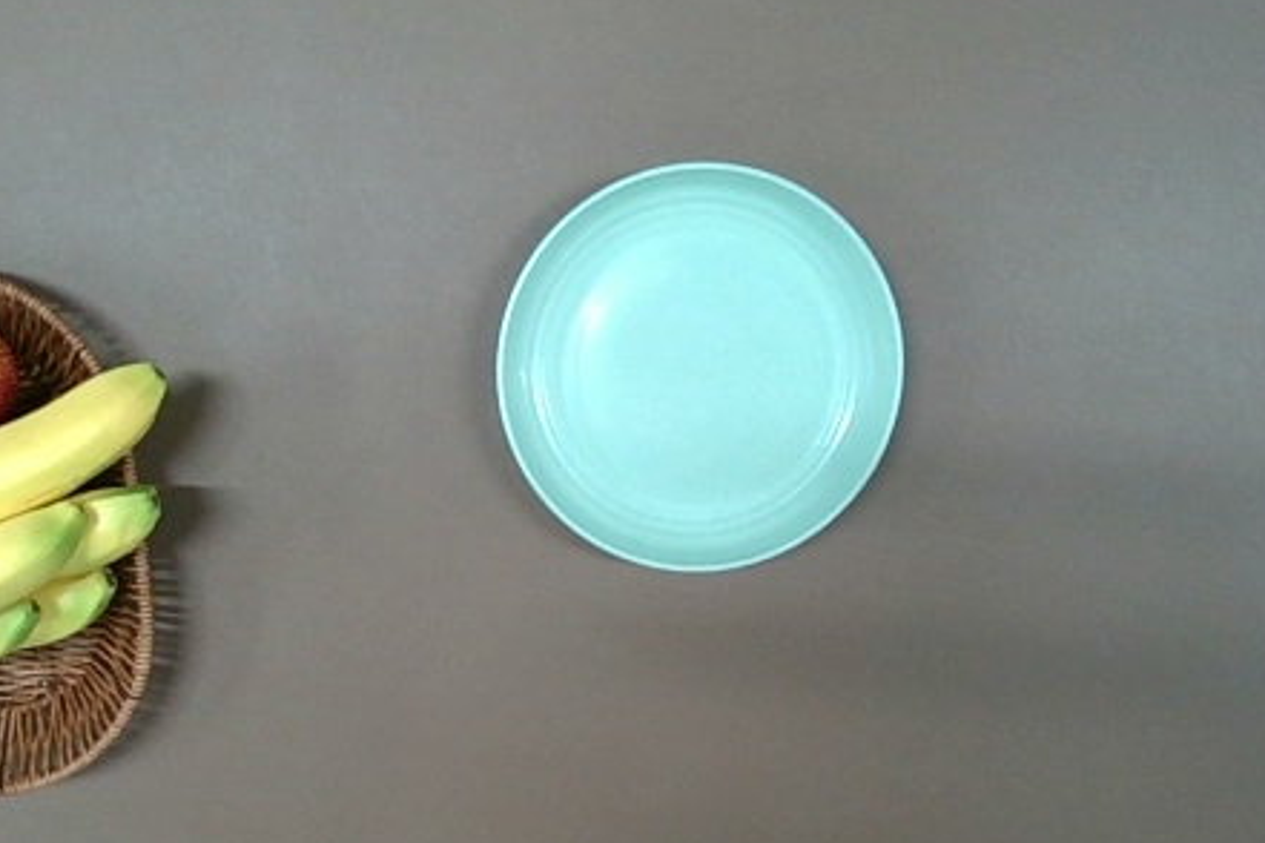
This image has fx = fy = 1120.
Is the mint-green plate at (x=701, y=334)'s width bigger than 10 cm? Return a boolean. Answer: true
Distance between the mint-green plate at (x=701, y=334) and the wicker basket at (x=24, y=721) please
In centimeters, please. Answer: around 41.8 cm
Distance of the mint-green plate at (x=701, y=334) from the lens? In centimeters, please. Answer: around 55.9 cm
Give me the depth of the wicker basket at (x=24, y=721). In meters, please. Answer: around 0.604 m
